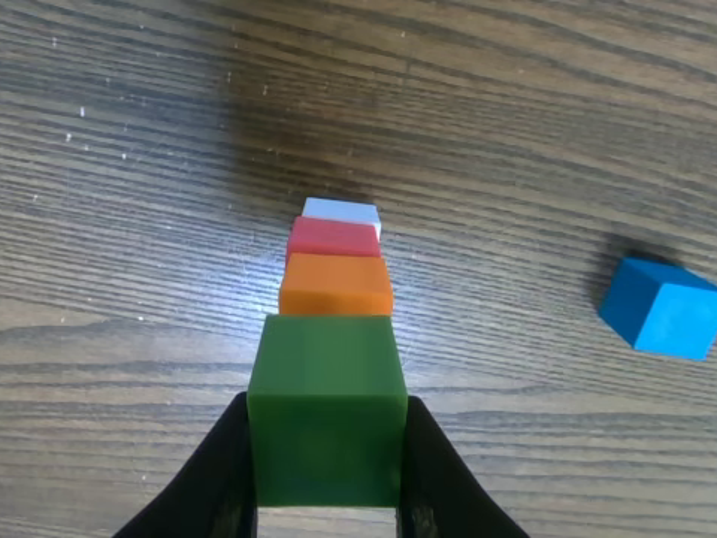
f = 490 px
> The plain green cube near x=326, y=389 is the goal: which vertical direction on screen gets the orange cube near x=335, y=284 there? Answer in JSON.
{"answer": "down"}
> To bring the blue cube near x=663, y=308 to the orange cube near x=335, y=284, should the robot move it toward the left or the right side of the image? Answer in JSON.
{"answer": "left"}
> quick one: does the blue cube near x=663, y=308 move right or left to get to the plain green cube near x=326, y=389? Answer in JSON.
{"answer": "left"}
